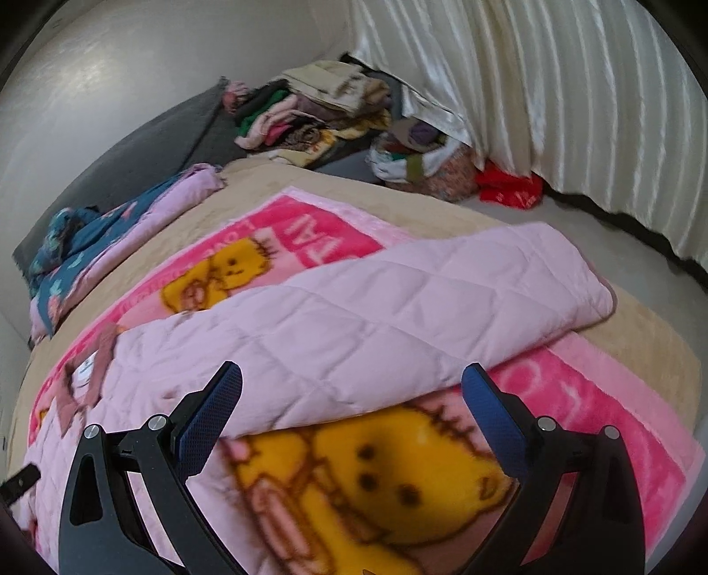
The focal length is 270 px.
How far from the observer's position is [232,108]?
1.362 meters

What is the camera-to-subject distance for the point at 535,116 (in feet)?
2.770

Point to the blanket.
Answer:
(598, 398)

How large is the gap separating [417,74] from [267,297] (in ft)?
5.258

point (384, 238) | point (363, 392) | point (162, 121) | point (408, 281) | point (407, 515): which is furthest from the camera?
point (162, 121)

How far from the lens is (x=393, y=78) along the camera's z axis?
1.236 meters

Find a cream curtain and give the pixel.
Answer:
(553, 97)

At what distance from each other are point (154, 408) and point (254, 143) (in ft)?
5.043

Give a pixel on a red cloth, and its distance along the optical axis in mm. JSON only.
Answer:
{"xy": [509, 190], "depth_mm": 1132}

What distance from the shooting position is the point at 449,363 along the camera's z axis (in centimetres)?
16.1

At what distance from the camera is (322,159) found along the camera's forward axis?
1.326 m

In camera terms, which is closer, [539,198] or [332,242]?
[332,242]

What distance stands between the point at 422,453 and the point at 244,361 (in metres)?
0.143

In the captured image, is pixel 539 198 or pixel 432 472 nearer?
pixel 432 472

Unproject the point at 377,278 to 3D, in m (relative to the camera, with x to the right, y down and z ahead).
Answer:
(0.022, -0.011, 0.238)

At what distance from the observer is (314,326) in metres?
0.209

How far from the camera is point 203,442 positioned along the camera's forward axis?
70 millimetres

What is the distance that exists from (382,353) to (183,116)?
201.2 centimetres

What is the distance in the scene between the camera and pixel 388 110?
136.4 centimetres

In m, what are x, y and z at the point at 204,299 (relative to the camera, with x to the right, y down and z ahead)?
(-0.217, 0.013, 0.357)
